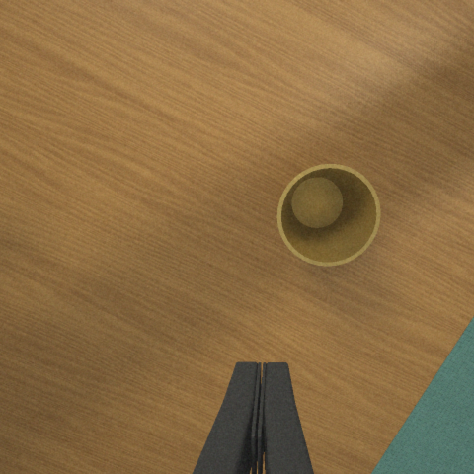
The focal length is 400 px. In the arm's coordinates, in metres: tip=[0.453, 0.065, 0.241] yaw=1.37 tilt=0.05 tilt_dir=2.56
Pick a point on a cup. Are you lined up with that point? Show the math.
Cup: pixel (329, 214)
Going straight down, the gripper lands at: (267, 251)
Offset right in the picture: about 0.057 m
Offset up in the picture: about 0.037 m
Picture right, in the arm's axes = (cos(yaw), sin(yaw)) = (cos(1.37), sin(1.37)) = (0.199, 0.980)
Picture up, in the arm's axes = (-sin(yaw), cos(yaw)) = (-0.980, 0.199)
Move = offset right * picture right + offset up * picture up = 0.057 * (0.199, 0.980) + 0.037 * (-0.980, 0.199) = (-0.025, 0.063) m
New position = tip + move = (0.453, 0.065) + (-0.025, 0.063) = (0.428, 0.128) m
Length of the move = sqrt((-0.025)^2 + 0.063^2) = 0.068 m
Lined up (within 0.02 m)? 0.068 >= 0.02, so no
